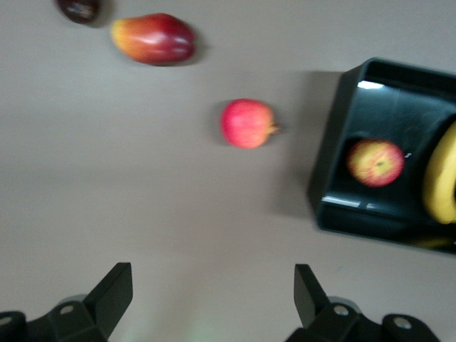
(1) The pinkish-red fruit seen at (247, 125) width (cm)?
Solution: 7.9 centimetres.
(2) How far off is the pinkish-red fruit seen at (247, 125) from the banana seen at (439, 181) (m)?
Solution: 0.323 metres.
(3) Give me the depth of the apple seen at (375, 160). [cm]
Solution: 40.8 centimetres.
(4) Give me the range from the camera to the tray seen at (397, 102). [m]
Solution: 0.449 metres.
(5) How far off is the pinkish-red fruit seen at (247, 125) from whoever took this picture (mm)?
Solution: 397 millimetres.
